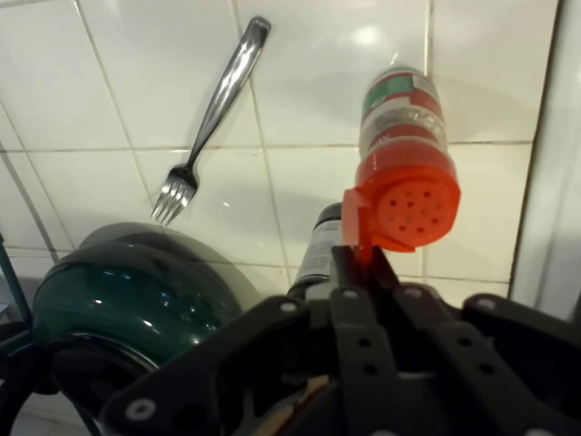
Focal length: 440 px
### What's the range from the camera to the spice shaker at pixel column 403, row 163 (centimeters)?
around 16.9 cm

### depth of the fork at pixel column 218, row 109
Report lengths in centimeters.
around 30.2 cm

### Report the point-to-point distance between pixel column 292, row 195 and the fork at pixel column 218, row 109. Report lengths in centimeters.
around 8.2 cm

